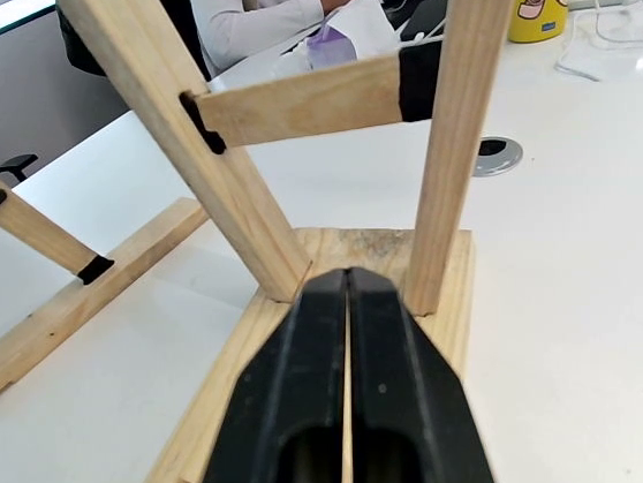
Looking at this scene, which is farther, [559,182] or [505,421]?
[559,182]

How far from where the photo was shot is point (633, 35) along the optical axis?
38.9 cm

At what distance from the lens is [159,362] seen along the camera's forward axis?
24.6 centimetres

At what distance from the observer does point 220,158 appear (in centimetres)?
18.4

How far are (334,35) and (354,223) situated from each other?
351 millimetres

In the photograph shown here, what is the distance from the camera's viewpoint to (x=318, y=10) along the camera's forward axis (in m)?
0.89

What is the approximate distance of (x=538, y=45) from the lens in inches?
17.33

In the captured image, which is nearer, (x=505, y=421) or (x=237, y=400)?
(x=237, y=400)

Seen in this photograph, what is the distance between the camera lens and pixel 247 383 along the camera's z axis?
65 mm

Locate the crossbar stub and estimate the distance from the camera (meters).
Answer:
(38, 231), 0.280 meters

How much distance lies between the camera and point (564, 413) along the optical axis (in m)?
0.15

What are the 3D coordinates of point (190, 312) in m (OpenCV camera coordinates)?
(-0.101, 0.056, 0.274)

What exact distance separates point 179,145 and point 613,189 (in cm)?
27.5

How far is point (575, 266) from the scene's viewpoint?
0.20 m

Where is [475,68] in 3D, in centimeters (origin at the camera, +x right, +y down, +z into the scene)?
(4.8, -5.4, 11.2)

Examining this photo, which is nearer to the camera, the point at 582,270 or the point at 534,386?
the point at 534,386

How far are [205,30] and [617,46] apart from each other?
2.633 ft

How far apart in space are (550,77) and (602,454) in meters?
0.38
